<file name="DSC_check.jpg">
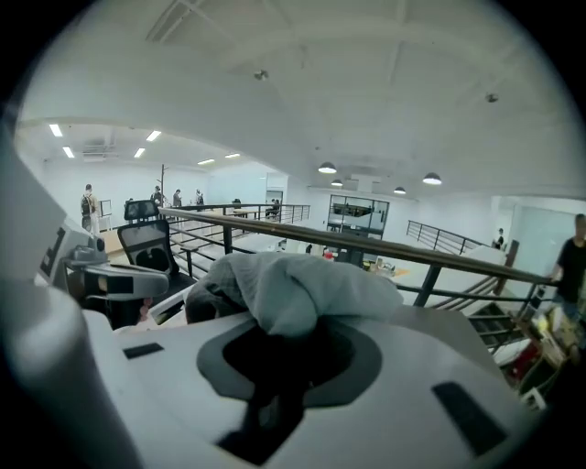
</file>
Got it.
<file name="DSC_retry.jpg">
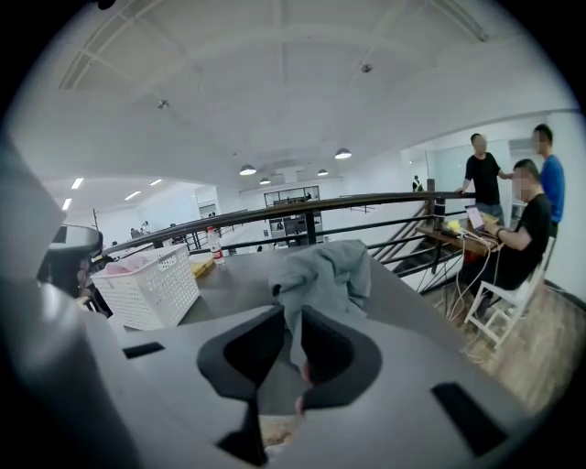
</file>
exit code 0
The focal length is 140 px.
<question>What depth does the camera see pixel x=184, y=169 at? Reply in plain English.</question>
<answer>I'd estimate 10 ft.</answer>
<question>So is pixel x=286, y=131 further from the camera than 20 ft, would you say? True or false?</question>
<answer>False</answer>
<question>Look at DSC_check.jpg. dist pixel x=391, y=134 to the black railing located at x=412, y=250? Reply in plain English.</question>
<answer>Just about 14 ft.</answer>
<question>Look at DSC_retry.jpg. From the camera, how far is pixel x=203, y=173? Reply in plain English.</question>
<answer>Roughly 12 ft.</answer>
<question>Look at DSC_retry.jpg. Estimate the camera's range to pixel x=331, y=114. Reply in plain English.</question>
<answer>10 ft from the camera.</answer>
